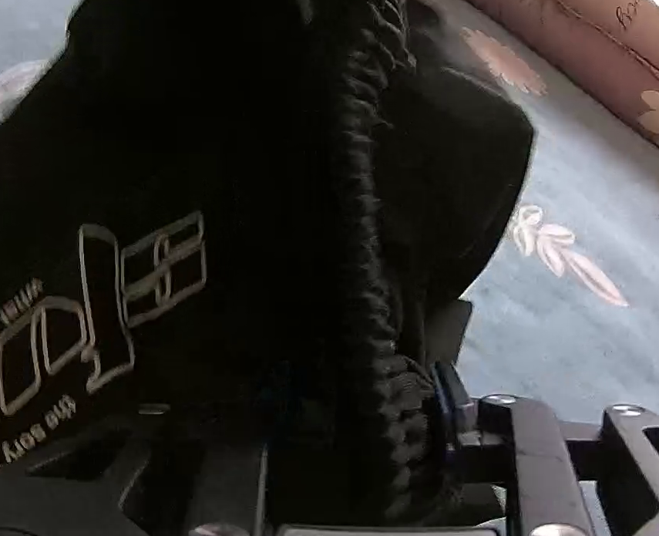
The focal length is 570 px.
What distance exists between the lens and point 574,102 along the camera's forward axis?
728 mm

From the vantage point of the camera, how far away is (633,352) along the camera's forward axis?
0.363m

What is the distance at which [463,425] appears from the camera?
0.096 metres

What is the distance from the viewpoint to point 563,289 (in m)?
0.380

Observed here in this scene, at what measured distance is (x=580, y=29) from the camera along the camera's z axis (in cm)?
79.8

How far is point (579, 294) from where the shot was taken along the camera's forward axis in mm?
386

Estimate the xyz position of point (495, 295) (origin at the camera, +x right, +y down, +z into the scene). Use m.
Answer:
(0.103, 0.018, 0.345)

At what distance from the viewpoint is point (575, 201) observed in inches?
19.39

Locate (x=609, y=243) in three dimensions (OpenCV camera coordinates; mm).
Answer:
(245, -20, 461)

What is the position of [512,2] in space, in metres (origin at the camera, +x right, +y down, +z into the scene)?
(0.293, -0.436, 0.833)

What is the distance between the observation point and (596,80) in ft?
2.634

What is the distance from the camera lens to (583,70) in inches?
31.84
